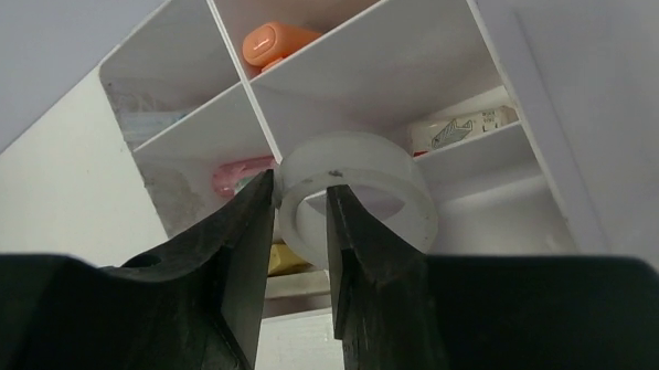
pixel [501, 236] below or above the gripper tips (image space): below
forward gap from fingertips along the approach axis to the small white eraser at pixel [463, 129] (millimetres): 60
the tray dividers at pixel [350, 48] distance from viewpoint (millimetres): 171
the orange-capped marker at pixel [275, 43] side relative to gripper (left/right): left
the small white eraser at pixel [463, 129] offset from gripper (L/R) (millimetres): right by 81
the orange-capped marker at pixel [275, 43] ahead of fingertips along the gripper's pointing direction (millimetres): 57
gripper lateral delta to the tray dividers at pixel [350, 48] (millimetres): right by 19
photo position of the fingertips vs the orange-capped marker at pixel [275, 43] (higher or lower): lower
